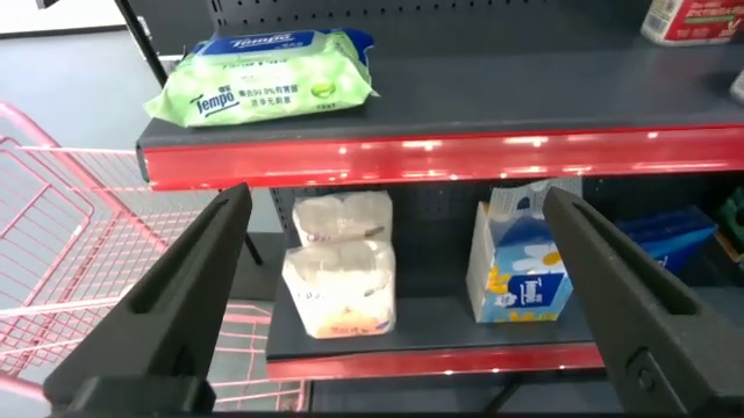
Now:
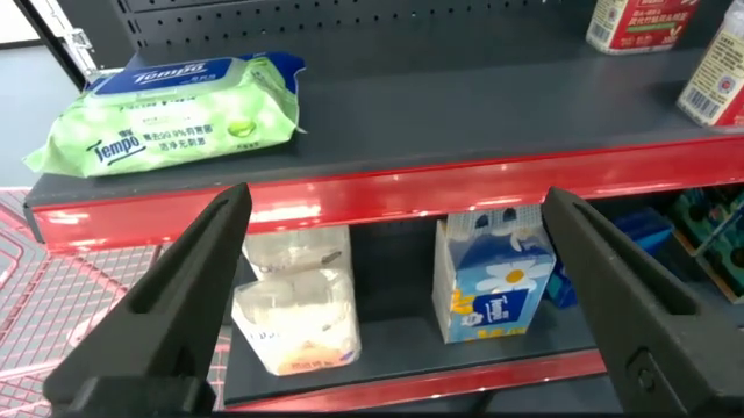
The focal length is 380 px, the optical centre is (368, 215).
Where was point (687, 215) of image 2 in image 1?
[733, 219]
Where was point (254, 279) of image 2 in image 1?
[300, 246]
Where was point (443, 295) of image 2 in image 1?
[478, 275]
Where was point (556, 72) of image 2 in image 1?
[609, 60]
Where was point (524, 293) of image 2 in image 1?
[560, 277]
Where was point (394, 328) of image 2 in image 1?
[428, 304]
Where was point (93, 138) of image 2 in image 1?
[197, 92]
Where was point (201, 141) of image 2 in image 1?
[287, 99]
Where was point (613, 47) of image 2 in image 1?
[668, 38]
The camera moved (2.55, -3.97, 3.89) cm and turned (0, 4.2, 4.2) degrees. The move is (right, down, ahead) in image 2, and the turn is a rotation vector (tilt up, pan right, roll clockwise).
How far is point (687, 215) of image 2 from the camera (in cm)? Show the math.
Match in image 1: (733, 219)
Lens distortion: small
Corrected for the turn = (733, 219) rotated by (0, -4.2, -4.2) degrees = (682, 195)
Shift in y = 195 − 215 = -20 px
Pixels from centre = 195 − 215 = -20 px
Depth = (focal length × move down − pixels from centre × move ahead) ÷ shift = (380 × (-3.97) − (-20) × 3.89) ÷ (-20) = (-1508.6 − (-77.8)) ÷ (-20) = -1430.8 ÷ (-20) = 71.5 cm
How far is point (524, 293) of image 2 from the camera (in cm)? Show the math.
Match in image 1: (560, 277)
Lens distortion: small
Corrected for the turn = (560, 277) rotated by (0, -4.2, -4.2) degrees = (530, 262)
Shift in y = 262 − 293 = -31 px
Pixels from centre = 262 − 215 = 47 px
Depth = (focal length × move down − pixels from centre × move ahead) ÷ shift = (380 × (-3.97) − 47 × 3.89) ÷ (-31) = (-1508.6 − 182.83) ÷ (-31) = -1691.43 ÷ (-31) = 54.6 cm
